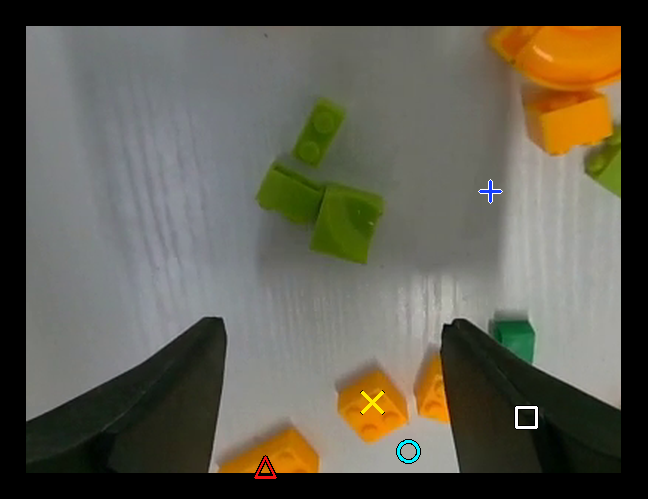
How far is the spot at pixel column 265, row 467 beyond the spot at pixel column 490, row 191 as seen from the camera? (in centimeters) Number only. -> 3.2
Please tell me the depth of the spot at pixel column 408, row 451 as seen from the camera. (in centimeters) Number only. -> 19.1
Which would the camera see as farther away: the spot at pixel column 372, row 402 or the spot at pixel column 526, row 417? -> spot at pixel column 372, row 402
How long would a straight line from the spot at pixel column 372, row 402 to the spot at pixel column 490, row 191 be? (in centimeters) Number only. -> 7.1
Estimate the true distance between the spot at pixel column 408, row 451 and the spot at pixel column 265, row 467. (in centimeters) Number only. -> 4.7
